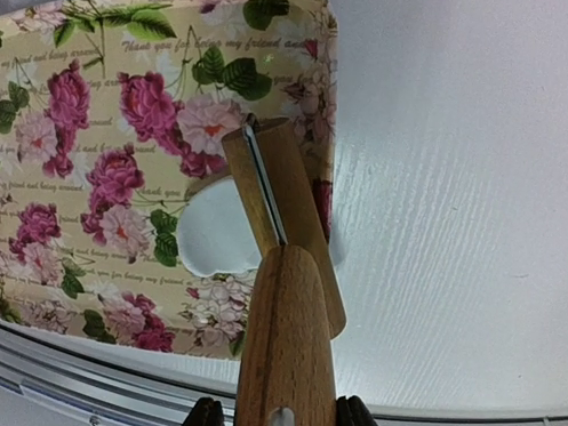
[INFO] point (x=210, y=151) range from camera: 18.9 cm
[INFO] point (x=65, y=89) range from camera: 17.9 cm
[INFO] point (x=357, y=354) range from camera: 24.9 cm
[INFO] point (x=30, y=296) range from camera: 25.2 cm
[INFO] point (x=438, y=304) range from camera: 22.4 cm
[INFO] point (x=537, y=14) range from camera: 14.5 cm
